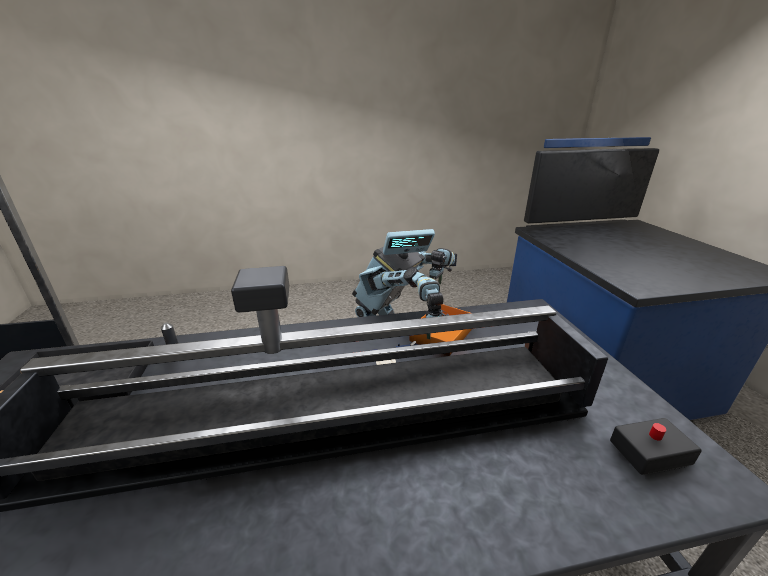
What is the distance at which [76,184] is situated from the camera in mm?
3895

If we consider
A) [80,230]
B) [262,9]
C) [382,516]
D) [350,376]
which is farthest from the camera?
[80,230]

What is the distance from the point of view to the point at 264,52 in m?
3.690

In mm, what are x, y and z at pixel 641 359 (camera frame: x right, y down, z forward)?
(1666, 463, 2342)

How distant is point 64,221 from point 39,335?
2408 millimetres

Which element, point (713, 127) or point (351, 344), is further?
point (713, 127)

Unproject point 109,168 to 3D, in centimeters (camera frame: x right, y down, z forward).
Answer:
(-294.7, -128.3, 388.6)

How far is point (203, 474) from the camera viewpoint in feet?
4.477

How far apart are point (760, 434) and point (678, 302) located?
1531 millimetres

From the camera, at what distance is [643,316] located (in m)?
2.169

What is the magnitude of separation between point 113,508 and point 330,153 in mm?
3794

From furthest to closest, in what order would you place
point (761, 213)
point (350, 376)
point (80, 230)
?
point (80, 230), point (761, 213), point (350, 376)

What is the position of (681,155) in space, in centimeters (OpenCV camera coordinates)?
(289.1, -128.8, 351.8)

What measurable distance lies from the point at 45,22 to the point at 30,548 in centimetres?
433.3

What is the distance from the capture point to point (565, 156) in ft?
9.848

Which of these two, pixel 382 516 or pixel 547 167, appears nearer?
pixel 382 516

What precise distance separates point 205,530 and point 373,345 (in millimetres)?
1173

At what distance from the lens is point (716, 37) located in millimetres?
3135

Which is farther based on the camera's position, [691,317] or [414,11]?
[414,11]

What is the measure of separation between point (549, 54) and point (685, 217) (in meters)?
2.366

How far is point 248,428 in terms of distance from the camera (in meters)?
1.372

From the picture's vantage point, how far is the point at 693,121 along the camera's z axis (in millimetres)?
3381

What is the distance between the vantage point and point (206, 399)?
1.575m
